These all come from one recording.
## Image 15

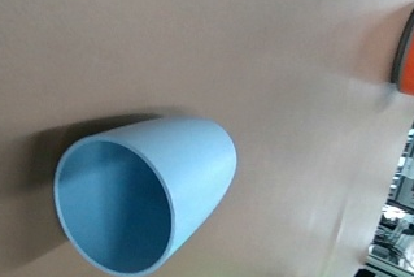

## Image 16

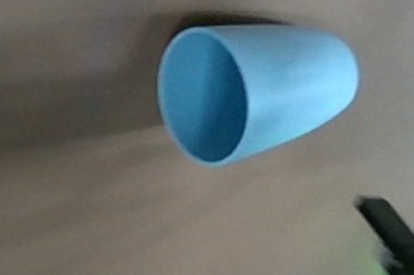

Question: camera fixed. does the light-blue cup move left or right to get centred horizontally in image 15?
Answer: right

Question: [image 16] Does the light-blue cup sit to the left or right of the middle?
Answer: right

